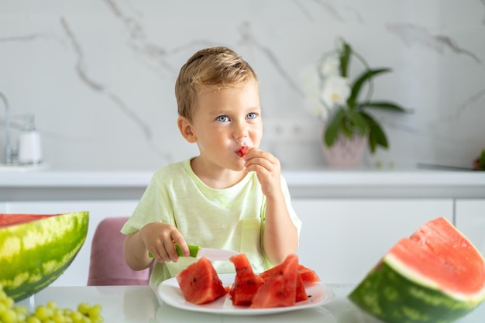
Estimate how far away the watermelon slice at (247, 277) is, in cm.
91.8
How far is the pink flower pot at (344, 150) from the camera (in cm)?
293.0
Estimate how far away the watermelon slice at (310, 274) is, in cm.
102.3
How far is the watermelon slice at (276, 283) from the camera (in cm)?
87.7
